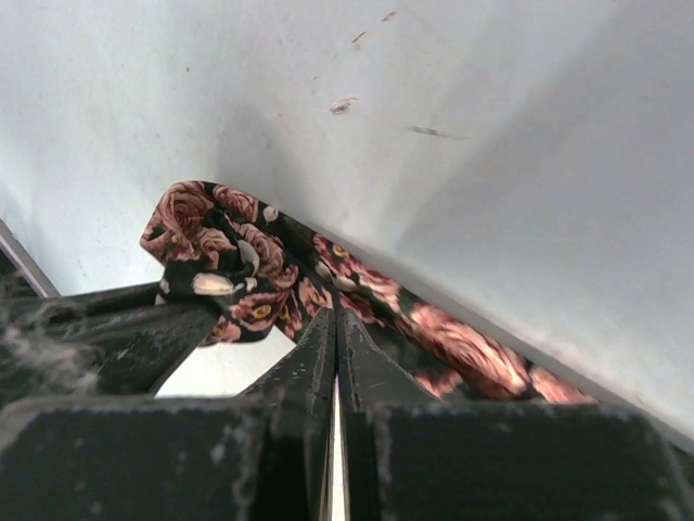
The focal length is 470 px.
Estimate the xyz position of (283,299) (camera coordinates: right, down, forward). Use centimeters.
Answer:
(-2.4, 1.4, 17.5)

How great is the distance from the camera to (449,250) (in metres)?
0.14

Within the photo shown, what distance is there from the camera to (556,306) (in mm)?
132

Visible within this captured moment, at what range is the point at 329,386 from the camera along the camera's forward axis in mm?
85

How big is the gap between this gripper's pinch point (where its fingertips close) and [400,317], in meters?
0.02

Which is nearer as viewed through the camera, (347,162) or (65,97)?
(347,162)

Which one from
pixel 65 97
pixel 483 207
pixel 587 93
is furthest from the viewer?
pixel 65 97

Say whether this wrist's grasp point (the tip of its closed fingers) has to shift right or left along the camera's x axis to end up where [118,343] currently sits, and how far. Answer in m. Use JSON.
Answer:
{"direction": "left", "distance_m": 0.066}

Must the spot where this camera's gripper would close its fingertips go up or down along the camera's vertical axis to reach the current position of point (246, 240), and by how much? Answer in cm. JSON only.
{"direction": "up", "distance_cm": 2.6}

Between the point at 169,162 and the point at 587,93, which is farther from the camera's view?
the point at 169,162

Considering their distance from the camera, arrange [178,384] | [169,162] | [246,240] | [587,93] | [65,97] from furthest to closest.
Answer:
[178,384] → [65,97] → [169,162] → [246,240] → [587,93]

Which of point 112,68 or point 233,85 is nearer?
point 233,85

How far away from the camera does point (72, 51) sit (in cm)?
22.1

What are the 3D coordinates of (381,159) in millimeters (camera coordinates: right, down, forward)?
(11, -32, 148)

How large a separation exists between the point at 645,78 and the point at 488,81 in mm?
35

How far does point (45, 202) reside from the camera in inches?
11.40

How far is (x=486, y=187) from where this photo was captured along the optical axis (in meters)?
0.13

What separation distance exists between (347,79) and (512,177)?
5.9 cm

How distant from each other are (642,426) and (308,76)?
0.14 m

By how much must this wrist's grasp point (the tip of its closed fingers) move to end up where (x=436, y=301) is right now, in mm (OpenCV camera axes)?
(33, -5, 4)

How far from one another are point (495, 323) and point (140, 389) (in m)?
0.12

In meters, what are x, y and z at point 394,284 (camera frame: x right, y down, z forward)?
(0.016, 0.008, 0.158)

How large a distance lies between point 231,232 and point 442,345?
89 millimetres

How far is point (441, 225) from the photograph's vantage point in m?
0.14

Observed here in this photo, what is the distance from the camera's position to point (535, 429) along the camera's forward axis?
0.03 m

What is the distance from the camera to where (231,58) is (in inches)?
6.63

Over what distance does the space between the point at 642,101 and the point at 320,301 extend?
0.11m
